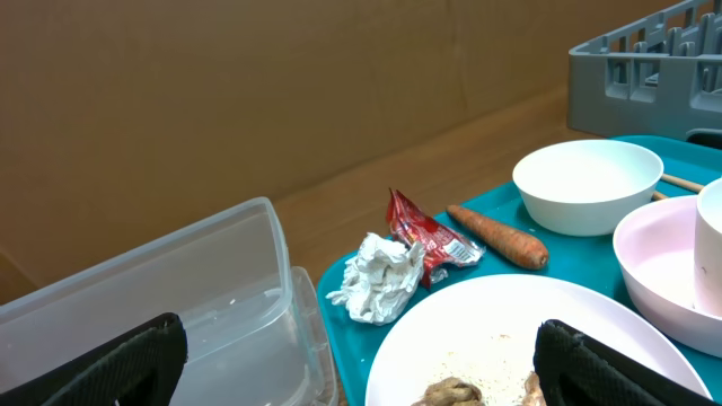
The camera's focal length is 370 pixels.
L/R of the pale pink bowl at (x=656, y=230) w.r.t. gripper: right
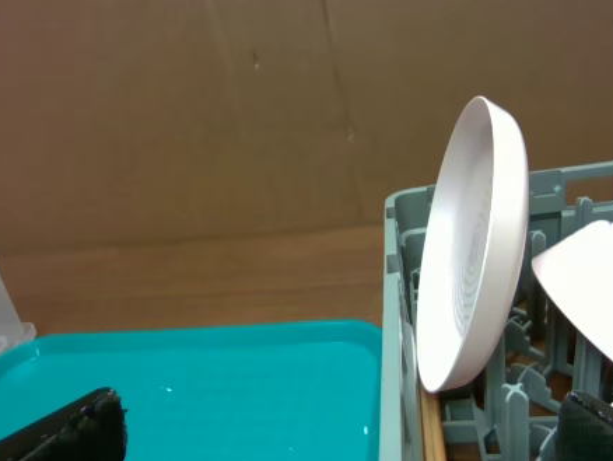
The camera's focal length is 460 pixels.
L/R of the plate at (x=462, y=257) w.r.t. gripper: right
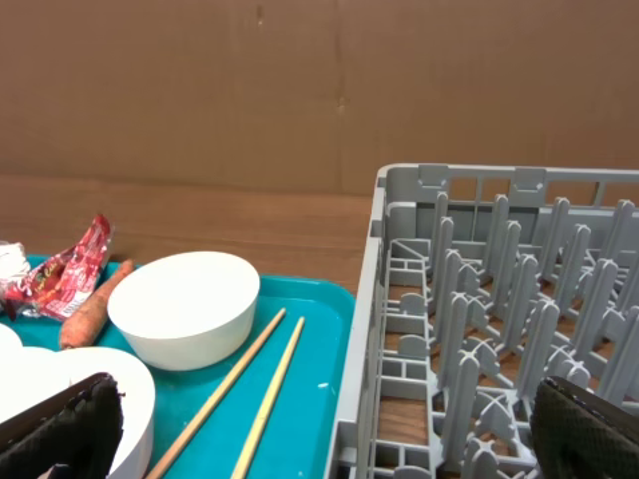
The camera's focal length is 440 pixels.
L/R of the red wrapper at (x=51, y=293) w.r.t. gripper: left
